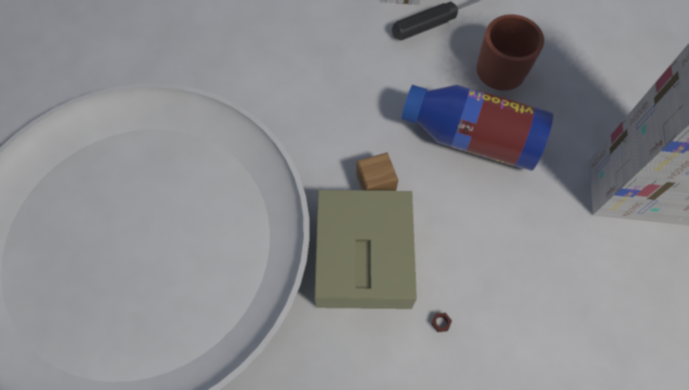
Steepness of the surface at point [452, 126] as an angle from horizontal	53°
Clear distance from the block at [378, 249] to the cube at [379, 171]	4 mm
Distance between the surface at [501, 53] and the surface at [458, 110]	71 mm
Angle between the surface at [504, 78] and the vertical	3°
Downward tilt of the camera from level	66°
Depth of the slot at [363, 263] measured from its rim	5 mm
